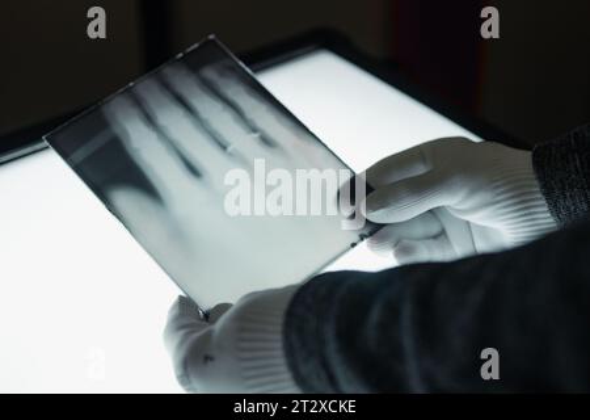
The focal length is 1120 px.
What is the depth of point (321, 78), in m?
1.117
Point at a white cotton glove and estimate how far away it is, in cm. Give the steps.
Location: (454, 201)
Endpoints: (365, 206), (542, 194)
Apparent size = sqrt((542 - 365)**2 + (206 - 194)**2) = 177 px
Physical size ~ 15.0 cm
Depth = focal length * physical size / apparent size = 1120 * 15.0 / 177 = 94.9 cm
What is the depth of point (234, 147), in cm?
94.7
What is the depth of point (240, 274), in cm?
88.1
